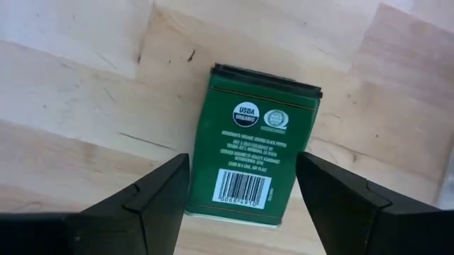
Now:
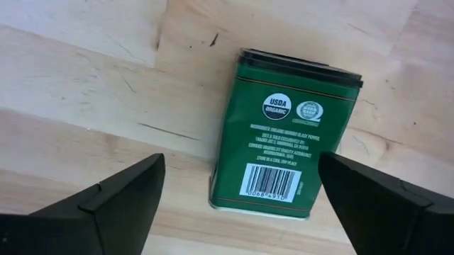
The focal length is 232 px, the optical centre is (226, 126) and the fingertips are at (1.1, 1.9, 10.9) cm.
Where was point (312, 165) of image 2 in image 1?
[281, 171]
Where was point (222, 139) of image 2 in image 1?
[195, 146]
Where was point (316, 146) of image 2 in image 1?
[283, 152]
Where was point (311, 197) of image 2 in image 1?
[282, 204]
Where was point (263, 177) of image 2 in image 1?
[235, 183]
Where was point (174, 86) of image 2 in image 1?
[153, 96]
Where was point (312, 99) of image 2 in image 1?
[278, 108]
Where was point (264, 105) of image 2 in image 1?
[234, 113]
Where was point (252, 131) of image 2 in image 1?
[223, 137]
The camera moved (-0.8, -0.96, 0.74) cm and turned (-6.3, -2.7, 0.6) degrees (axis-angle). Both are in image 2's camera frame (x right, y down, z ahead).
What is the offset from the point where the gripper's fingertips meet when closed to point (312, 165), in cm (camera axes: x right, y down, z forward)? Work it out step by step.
In image 1: (281, 171)
Lens distortion: small
Corrected for the turn = (281, 171) rotated by (6.3, 2.7, -0.6) degrees = (292, 145)
Parallax in x = 292 - 312 = -20 px
Pixels from centre = 292 - 226 = 66 px
Depth = (focal length · move right - pixels from centre · move ahead) / parallax = (232 · (-0.8) - 66 · 0.74) / (-20) = (-185.6 - 48.84) / (-20) = -234.44 / (-20) = 11.7 cm
Right of the camera = (x - centre x) · depth / focal length = (312 - 226) · 11.7 / 232 = 4.3 cm
Down from the camera = (y - centre y) · depth / focal length = (165 - 126) · 11.7 / 232 = 2.0 cm
From the fingertips = (right, down, depth) - fingertips = (4.3, 2.0, 11.7) - (1.1, 1.9, 10.9) = (3.2, 0.1, 0.8) cm
Is that point where the fingertips would close? maybe
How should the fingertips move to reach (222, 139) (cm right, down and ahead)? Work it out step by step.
In image 1: (195, 146)
Lens distortion: small
Corrected for the turn = (195, 146) rotated by (6.3, 2.7, -0.6) degrees = (206, 121)
Parallax in y = 121 - 139 = -18 px
Pixels from centre = 121 - 126 = -5 px
Depth = (focal length · move down - pixels from centre · move ahead) / parallax = (232 · (-0.96) - (-5) · 0.74) / (-18) = (-222.72 - (-3.7)) / (-18) = -219.02 / (-18) = 12.2 cm
Right of the camera = (x - centre x) · depth / focal length = (222 - 226) · 12.2 / 232 = -0.2 cm
Down from the camera = (y - centre y) · depth / focal length = (139 - 126) · 12.2 / 232 = 0.7 cm
From the fingertips = (right, down, depth) - fingertips = (-0.2, 0.7, 12.2) - (1.1, 1.9, 10.9) = (-1.3, -1.2, 1.3) cm
Is that point where the fingertips would close? no
